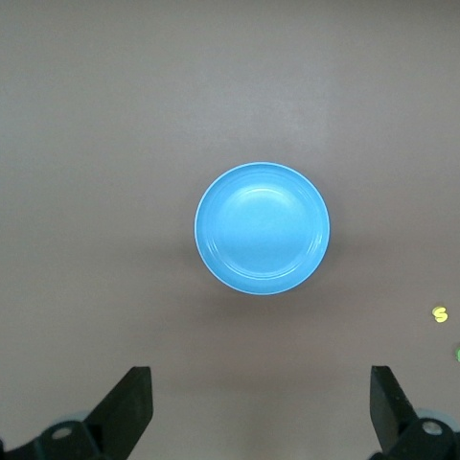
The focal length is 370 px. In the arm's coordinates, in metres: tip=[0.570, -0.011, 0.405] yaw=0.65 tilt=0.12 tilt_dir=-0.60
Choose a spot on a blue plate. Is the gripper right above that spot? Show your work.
Blue plate: pixel (262, 228)
Where the gripper would land: (268, 222)
Offset right in the picture: about -0.010 m
Offset up in the picture: about -0.009 m
Picture right, in the arm's axes = (cos(yaw), sin(yaw)) = (cos(0.65), sin(0.65)) = (0.796, 0.605)
Picture up, in the arm's axes = (-sin(yaw), cos(yaw)) = (-0.605, 0.796)
Move = offset right * picture right + offset up * picture up = -0.010 * (0.796, 0.605) + (-0.009) * (-0.605, 0.796) = (-0.003, -0.013) m
Goal = tip + move = (0.570, -0.011) + (-0.003, -0.013) = (0.567, -0.024) m
Length of the move = sqrt((-0.003)^2 + (-0.013)^2) = 0.013 m
Lined up (within 0.02 m)? 0.013 < 0.02, so yes
